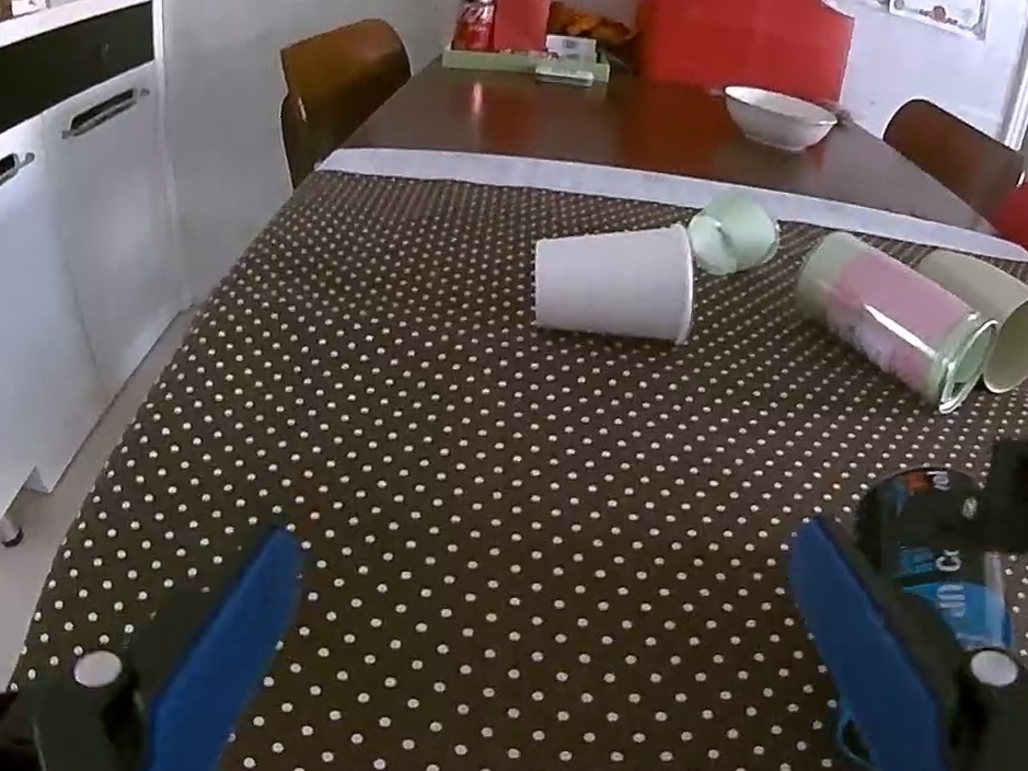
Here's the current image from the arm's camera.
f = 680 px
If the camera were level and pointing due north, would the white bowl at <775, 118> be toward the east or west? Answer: East
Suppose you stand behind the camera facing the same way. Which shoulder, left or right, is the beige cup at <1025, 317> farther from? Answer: Left
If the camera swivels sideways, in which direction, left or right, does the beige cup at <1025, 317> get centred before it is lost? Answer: Right
